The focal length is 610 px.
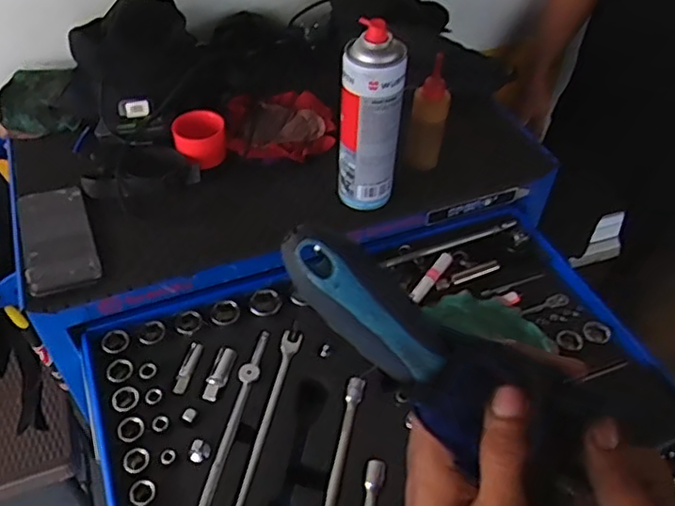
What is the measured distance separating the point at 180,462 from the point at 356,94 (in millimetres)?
419

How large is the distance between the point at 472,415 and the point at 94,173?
0.612 metres

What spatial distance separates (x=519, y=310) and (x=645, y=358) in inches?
5.71

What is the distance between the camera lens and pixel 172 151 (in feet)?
2.567

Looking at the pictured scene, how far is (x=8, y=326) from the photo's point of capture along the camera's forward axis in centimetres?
75.0

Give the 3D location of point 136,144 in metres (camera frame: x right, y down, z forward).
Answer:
(-0.264, -0.143, 0.787)

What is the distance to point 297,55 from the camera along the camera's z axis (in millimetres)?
951

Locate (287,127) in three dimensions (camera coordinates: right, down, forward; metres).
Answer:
(-0.070, -0.175, 0.848)

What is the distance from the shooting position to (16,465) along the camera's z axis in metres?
1.079

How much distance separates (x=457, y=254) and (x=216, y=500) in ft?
1.432

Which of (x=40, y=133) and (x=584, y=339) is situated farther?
(x=40, y=133)

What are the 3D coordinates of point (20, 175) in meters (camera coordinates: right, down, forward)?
(-0.403, -0.099, 0.755)

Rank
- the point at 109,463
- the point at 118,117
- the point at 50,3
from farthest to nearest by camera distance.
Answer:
the point at 50,3 > the point at 118,117 > the point at 109,463

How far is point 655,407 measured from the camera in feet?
2.219

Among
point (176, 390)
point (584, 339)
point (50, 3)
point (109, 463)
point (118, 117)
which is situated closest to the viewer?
point (109, 463)

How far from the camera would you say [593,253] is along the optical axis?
203.3 centimetres

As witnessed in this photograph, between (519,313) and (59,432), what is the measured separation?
85.0 centimetres

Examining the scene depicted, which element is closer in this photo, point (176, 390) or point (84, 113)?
point (176, 390)

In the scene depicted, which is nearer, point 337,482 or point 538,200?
point 337,482

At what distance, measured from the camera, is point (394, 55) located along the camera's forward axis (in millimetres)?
624

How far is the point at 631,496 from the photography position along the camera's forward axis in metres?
0.309

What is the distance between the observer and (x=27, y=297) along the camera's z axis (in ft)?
2.065

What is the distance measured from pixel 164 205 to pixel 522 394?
544 millimetres
